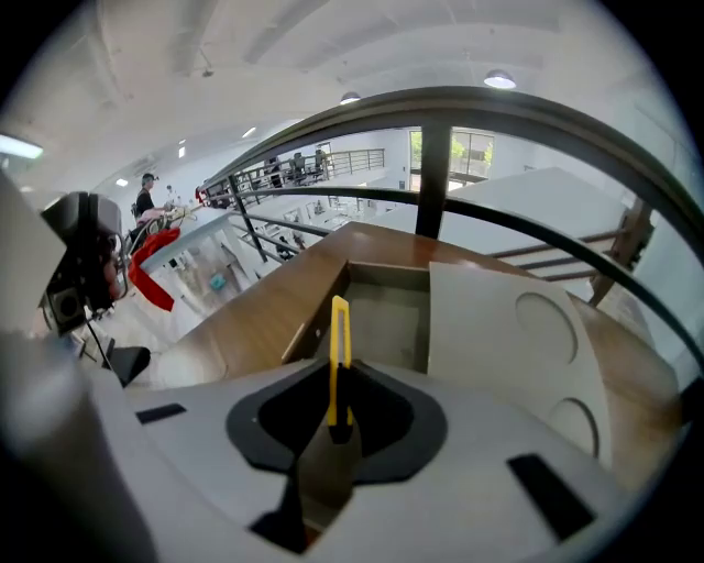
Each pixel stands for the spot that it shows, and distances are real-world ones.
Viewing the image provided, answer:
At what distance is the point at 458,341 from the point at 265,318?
22.1 cm

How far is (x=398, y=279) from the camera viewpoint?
202mm

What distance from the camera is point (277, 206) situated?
3643mm

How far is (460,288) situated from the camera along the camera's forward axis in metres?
0.145

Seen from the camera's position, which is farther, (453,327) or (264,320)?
(264,320)

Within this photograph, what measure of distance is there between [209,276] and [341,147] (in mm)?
5511

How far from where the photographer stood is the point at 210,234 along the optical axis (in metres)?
0.793

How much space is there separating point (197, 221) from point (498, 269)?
4.683ft

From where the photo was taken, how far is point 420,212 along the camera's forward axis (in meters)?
0.365

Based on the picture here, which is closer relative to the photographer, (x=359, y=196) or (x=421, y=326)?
(x=421, y=326)

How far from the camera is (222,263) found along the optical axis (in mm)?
2171

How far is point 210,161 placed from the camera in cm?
266.8

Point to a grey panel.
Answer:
(517, 342)

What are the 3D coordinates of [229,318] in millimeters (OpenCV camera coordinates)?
(-176, 57, 220)

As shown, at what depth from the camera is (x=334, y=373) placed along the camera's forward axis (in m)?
0.103

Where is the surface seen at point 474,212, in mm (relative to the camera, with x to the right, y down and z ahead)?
(278, -147, 288)

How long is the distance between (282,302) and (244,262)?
3.394 ft

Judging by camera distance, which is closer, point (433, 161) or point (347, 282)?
point (347, 282)
